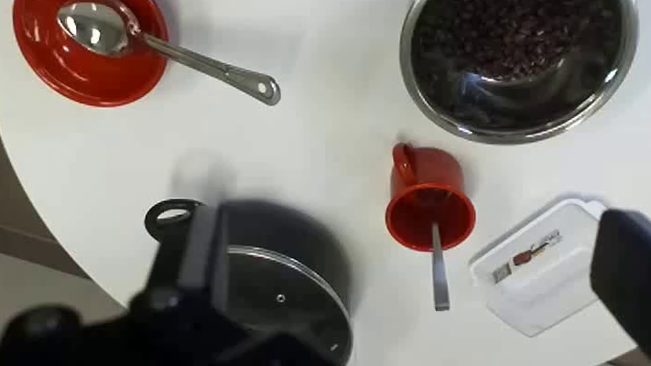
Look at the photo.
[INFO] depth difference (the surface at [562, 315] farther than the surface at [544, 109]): 8.3 in.
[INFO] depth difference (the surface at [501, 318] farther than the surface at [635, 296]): 29.7 in.
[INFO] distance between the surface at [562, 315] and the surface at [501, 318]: 2.9 in.
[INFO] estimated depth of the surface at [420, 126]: 29.6 in.
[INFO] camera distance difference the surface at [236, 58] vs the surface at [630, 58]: 4.4 in.
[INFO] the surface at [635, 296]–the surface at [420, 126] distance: 24.1 in.
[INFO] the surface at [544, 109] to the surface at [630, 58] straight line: 3.6 in.
